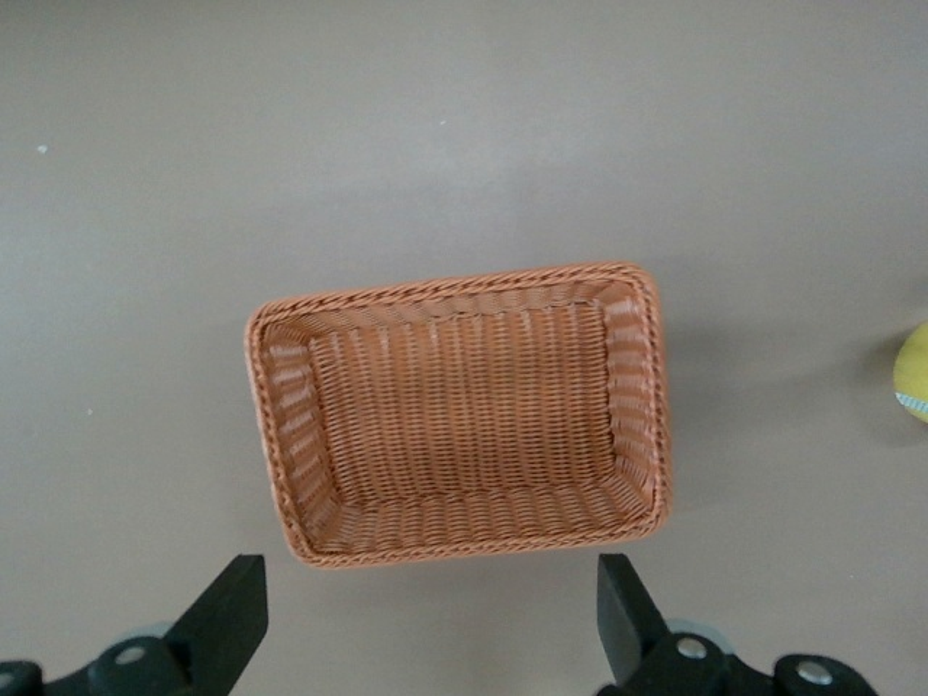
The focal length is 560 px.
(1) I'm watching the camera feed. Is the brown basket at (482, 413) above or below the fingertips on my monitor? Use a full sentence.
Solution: The brown basket at (482, 413) appears above the fingertips in the image.
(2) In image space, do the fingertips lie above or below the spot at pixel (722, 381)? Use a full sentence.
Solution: In the camera image, the fingertips are below the spot at pixel (722, 381).
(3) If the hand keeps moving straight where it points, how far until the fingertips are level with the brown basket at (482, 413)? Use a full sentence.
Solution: In the pointing direction, the distance still to close between the jaws and the brown basket at (482, 413) is 36.7 cm.
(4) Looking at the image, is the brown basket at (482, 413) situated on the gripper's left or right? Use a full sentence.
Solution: Aligning the TCP with the brown basket at (482, 413) requires a shift to the right.
